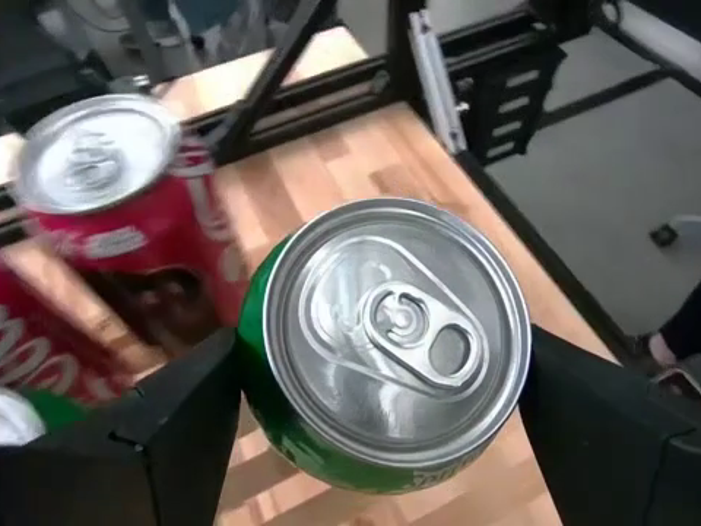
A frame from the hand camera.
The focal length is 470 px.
the green can real width - 0.062 m.
